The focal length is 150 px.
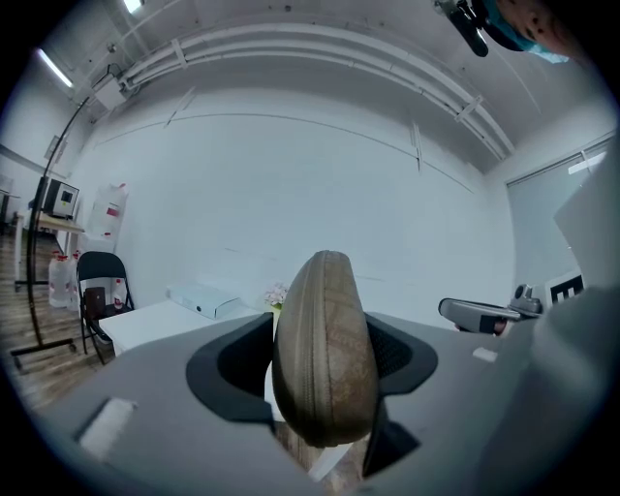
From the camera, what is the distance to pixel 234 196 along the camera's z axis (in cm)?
81.8

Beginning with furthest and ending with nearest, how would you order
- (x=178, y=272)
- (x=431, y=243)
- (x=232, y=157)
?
(x=431, y=243) → (x=232, y=157) → (x=178, y=272)

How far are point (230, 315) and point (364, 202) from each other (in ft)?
3.295

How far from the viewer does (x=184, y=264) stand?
747 mm

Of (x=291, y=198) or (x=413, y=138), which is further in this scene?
(x=413, y=138)

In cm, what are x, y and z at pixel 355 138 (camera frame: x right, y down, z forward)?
(33.1, -82.6, 93.7)

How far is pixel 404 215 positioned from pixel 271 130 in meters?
1.136

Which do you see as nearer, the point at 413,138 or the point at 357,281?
the point at 357,281

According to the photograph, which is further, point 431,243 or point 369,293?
point 431,243

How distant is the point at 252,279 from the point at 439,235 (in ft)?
4.535

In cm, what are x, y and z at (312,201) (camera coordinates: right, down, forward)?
(0.6, -27.1, 86.3)

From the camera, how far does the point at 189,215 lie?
2.545 feet

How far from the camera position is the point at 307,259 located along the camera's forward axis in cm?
83.1

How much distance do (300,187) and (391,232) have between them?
2.160 ft

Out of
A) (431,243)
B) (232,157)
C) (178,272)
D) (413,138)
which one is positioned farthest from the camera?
(413,138)

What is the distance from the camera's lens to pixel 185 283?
0.735m

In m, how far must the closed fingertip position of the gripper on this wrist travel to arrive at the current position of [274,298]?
0.616

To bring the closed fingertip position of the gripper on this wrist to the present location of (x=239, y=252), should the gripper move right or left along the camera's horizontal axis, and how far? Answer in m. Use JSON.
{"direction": "left", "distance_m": 0.421}

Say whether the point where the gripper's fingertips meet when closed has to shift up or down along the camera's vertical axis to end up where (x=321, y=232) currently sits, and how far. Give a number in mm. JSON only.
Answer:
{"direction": "up", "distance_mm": 139}

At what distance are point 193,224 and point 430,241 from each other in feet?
5.440

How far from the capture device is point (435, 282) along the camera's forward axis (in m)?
0.899

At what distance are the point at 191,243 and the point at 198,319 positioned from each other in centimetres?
49.5

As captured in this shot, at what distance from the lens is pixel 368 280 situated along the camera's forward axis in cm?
85.1

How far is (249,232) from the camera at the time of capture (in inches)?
31.88

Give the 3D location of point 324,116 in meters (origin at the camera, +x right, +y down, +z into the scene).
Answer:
(0.100, -1.029, 0.930)

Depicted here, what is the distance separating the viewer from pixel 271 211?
0.834m

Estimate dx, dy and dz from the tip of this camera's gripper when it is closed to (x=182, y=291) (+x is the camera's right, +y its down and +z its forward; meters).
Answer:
(-0.613, 0.157, 0.431)
